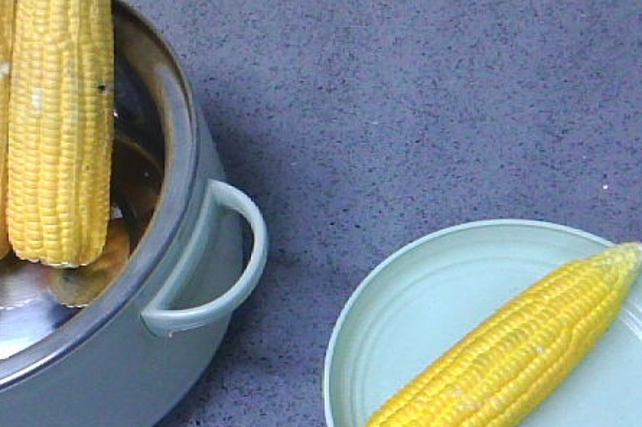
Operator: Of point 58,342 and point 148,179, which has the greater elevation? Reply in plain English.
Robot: Point 58,342 is higher.
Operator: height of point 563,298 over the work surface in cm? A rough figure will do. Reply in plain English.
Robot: It's 6cm up.
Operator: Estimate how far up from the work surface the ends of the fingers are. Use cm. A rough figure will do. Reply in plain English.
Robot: The tips are 27cm up.
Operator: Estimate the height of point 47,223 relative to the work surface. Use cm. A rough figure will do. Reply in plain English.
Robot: Its height is 10cm.
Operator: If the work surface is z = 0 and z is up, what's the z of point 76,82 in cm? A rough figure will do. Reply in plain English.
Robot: It's 14cm up.
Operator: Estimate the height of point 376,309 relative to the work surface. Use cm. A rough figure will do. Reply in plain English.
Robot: Its height is 2cm.
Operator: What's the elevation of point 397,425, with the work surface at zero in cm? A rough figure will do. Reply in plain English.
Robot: It's 5cm up.
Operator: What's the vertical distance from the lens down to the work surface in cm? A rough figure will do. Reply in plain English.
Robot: It's 39cm up.
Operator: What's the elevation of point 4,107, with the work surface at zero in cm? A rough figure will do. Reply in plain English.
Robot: It's 13cm up.
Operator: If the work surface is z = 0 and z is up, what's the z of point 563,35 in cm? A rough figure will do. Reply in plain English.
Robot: It's 0cm up.
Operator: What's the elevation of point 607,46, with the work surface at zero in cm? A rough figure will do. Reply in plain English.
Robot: Its height is 0cm.
